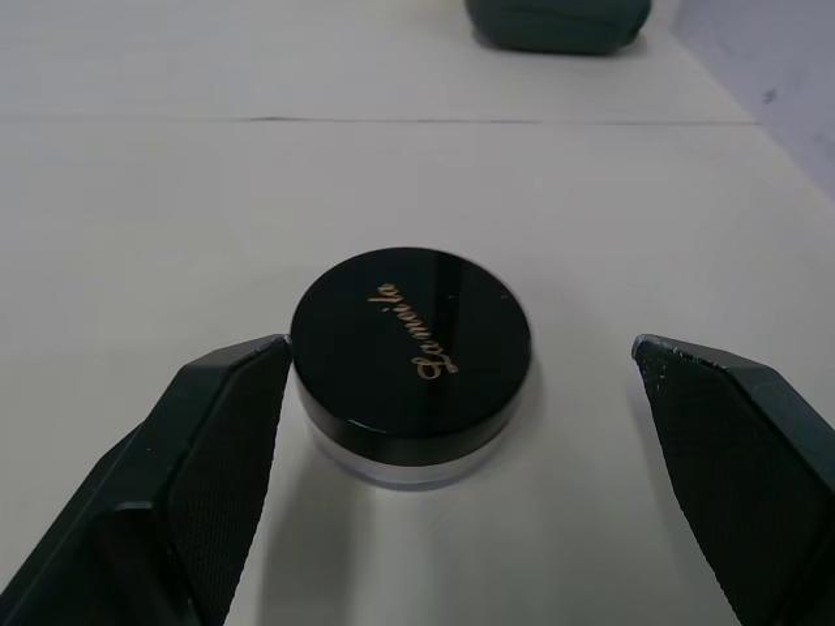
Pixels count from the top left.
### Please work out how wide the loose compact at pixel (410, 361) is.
Around 1.9 inches.

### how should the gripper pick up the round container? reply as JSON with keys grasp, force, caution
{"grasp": "close both fingers on opposite sides of the container", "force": "gentle", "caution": "keep it upright and avoid scratching the glossy lid"}

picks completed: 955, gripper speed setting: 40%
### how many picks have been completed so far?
955 picks have been completed so far.

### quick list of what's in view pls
round black-lidded container, two dark gripper fingers, dark green object at the top edge

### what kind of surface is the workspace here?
It's a plain white, flat surface with a thin dark seam running across it.

